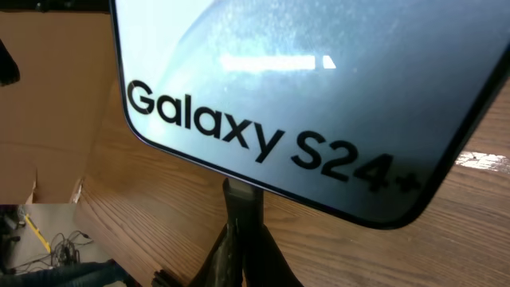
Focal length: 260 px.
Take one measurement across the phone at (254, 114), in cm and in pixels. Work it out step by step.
Real span: about 7.3 cm
Edge pixels: (125, 114), (483, 114)
Span in pixels = 483 - 125 = 358 px
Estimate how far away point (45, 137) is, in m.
0.65
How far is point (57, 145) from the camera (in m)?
0.67
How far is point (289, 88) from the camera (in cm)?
4.5
